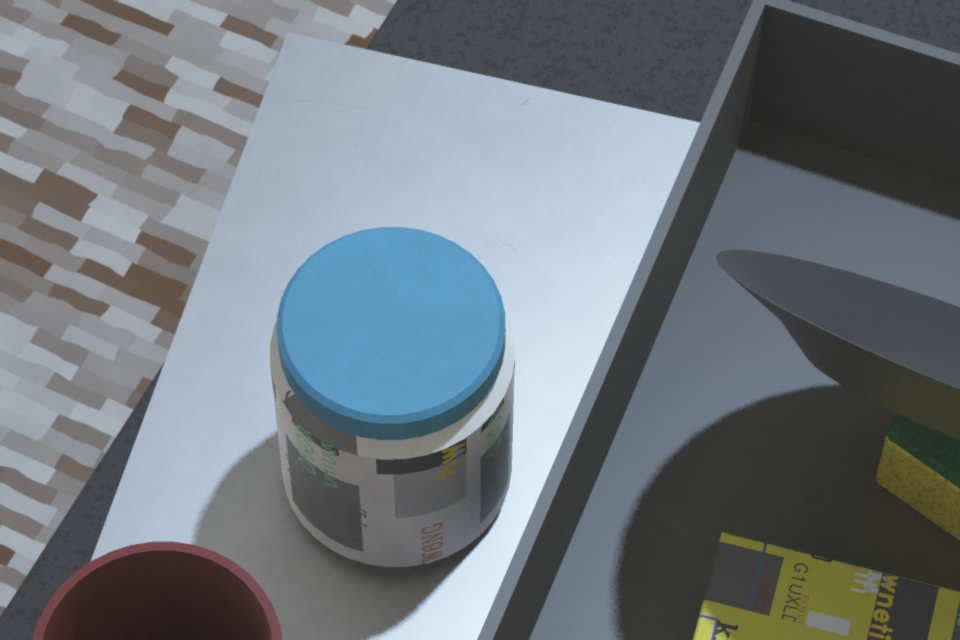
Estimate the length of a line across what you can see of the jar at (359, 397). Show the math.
Physical size ~ 7.8 cm
Edges: (274, 397), (513, 397)
Apparent size = 513 - 274 = 239 px
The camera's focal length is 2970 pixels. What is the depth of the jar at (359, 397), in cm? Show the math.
Depth = focal length * physical size / apparent size = 2970 * 7.8 / 239 = 96.9 cm
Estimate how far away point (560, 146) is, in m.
1.122
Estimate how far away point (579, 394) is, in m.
1.067
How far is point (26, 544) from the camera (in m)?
2.073
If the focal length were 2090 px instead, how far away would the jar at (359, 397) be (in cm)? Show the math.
Depth = focal length * physical size / apparent size = 2090 * 7.8 / 239 = 68.2 cm
